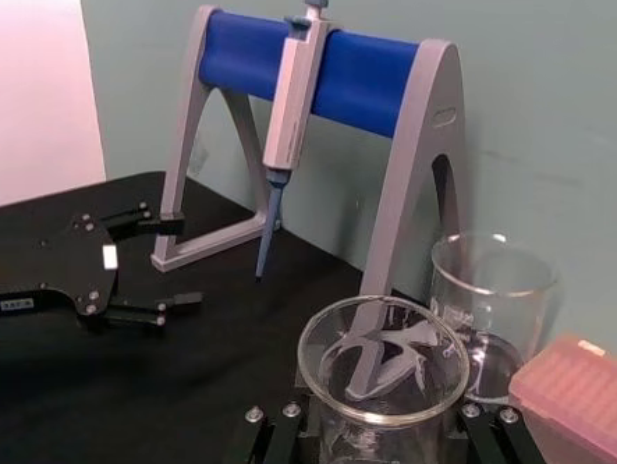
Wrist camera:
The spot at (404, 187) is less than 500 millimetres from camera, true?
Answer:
Yes
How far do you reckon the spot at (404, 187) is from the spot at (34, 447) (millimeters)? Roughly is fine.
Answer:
313
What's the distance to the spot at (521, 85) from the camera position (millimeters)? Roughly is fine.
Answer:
413
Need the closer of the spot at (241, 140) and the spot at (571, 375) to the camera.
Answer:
spot at (571, 375)
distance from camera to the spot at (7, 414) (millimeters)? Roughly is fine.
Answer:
430
